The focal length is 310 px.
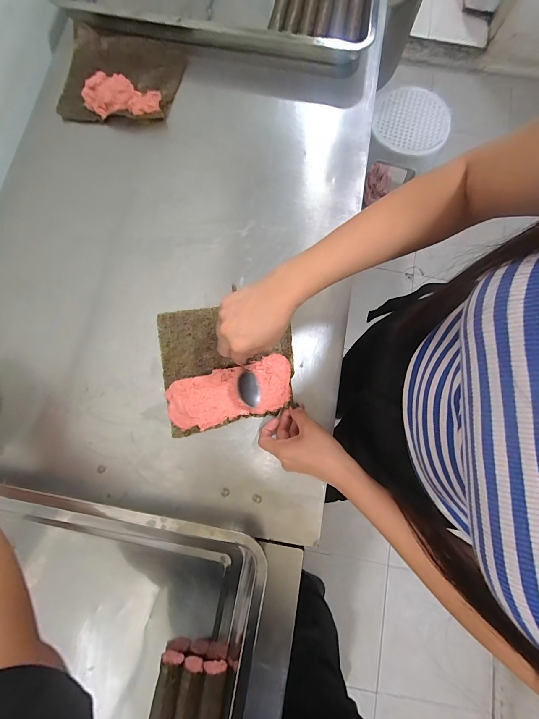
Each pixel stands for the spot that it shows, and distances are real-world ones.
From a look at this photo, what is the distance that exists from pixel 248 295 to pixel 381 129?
1008 millimetres

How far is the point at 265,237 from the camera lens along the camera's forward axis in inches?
20.07

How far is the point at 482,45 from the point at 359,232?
2174 millimetres

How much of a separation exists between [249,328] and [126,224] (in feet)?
1.123

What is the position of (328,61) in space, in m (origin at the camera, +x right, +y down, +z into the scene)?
(0.108, -0.550, 0.564)

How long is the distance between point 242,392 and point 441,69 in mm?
2084

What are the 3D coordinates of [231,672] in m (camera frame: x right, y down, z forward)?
(-0.047, 0.383, 0.375)

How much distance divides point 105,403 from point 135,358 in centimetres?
8.0

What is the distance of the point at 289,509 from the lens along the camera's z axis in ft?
1.394

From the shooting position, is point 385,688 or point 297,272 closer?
point 297,272

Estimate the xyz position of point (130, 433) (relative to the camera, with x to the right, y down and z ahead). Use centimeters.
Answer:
(-20.4, 10.9, 44.9)

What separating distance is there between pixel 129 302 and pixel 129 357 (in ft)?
0.295

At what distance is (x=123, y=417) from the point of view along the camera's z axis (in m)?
0.453

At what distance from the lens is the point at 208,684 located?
360 millimetres

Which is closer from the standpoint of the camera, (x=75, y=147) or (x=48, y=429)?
(x=48, y=429)

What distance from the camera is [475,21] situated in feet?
4.950

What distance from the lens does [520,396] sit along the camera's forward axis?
15.1 cm

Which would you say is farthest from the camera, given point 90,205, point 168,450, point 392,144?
point 392,144

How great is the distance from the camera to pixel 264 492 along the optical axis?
1.402 feet

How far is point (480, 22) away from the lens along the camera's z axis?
1.513m

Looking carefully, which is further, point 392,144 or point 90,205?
point 392,144

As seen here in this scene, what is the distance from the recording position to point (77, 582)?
400mm

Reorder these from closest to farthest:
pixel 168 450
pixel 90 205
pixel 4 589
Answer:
pixel 4 589
pixel 168 450
pixel 90 205
